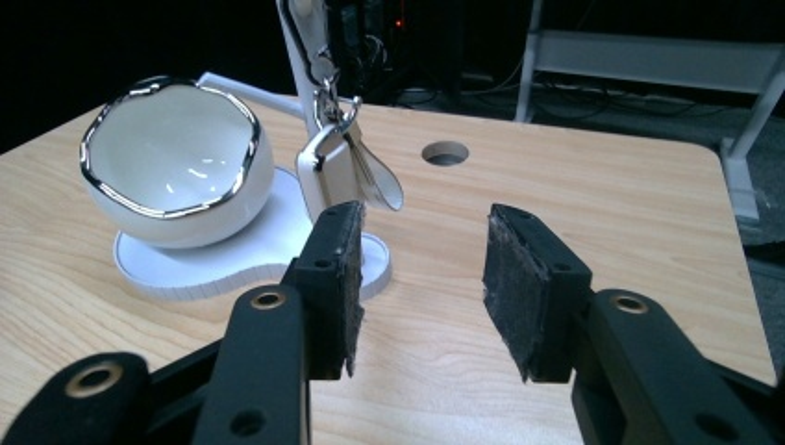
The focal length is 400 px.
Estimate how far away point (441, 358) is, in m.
0.250
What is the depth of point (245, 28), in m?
1.509
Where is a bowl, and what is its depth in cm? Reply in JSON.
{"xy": [174, 152], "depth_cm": 34.4}
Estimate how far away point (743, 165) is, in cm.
134.2
